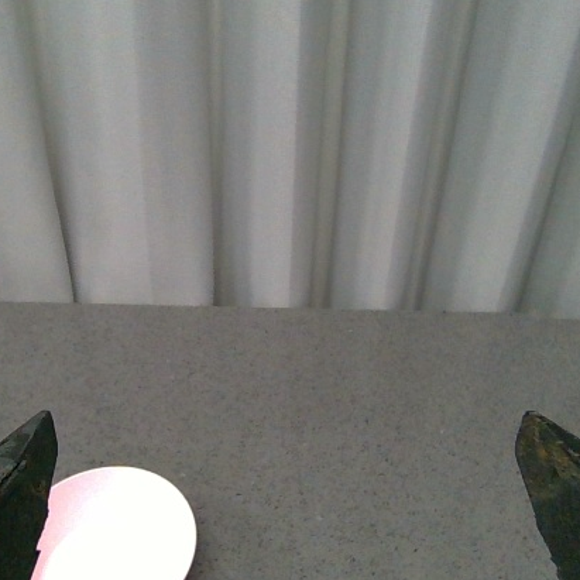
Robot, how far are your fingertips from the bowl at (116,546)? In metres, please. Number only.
0.353
